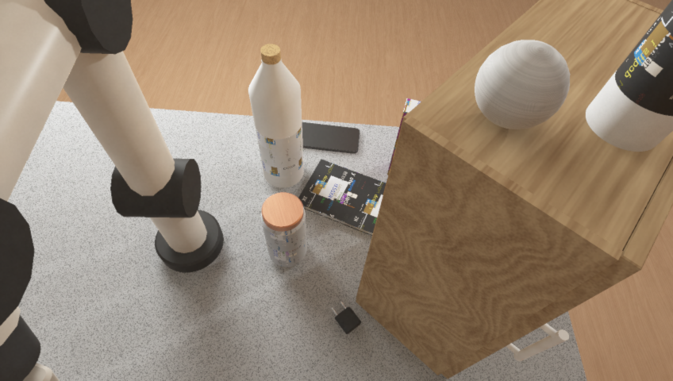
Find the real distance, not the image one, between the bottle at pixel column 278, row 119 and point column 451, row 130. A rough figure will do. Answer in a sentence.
A straight line from the bottle at pixel column 278, row 119 to point column 451, row 130 would be 40 centimeters long.
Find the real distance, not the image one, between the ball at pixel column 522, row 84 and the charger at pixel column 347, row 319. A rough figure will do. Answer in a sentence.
A straight line from the ball at pixel column 522, row 84 to the charger at pixel column 347, row 319 would be 51 centimeters long.
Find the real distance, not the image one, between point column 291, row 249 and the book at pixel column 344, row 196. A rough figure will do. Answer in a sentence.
A straight line from point column 291, row 249 to the book at pixel column 344, row 196 would be 19 centimeters long.
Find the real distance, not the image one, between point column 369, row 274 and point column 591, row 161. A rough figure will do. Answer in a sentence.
A straight line from point column 369, row 274 to point column 591, row 161 would be 34 centimeters long.
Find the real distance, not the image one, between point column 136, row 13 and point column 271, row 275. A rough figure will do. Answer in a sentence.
A straight line from point column 136, row 13 to point column 271, row 275 would be 235 centimeters long.
